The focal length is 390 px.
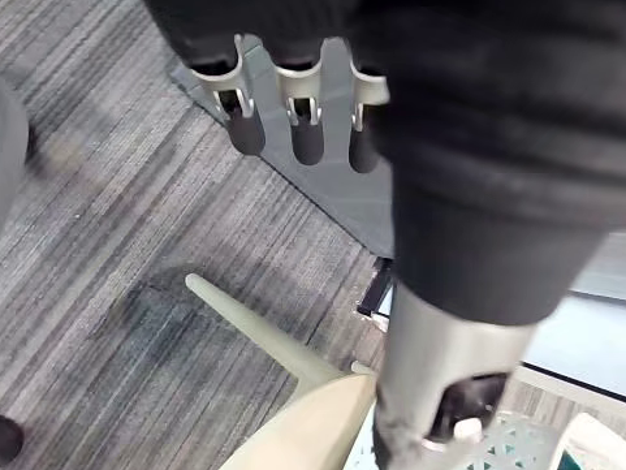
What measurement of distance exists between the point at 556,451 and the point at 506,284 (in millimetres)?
207

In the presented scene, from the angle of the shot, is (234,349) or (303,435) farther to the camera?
(234,349)

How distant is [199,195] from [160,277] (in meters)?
0.134

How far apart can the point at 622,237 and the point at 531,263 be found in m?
0.328

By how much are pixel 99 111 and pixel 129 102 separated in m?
0.039

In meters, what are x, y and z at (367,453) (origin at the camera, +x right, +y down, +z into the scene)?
(0.038, 0.152, 0.265)

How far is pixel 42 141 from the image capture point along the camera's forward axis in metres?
0.524

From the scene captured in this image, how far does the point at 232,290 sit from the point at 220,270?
39 mm

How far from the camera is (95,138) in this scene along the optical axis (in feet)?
1.804

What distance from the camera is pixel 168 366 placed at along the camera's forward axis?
1.994ft

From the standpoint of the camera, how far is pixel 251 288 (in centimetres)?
66.1

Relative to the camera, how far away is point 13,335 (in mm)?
523

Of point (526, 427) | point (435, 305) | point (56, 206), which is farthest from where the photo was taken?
point (56, 206)

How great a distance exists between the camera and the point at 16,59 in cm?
50.7

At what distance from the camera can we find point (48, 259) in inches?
21.08

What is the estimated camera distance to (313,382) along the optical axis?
0.306 meters

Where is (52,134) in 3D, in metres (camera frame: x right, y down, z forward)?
(-0.324, -0.125, 0.528)

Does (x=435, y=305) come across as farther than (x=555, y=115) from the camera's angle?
Yes

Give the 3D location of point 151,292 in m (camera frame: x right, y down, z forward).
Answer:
(-0.233, 0.084, 0.592)

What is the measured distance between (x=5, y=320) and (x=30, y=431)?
0.489 feet

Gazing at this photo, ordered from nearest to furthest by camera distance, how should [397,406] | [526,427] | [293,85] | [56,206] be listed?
[397,406], [293,85], [526,427], [56,206]

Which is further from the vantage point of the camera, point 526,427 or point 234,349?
point 234,349

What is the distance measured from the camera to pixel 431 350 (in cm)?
7.7
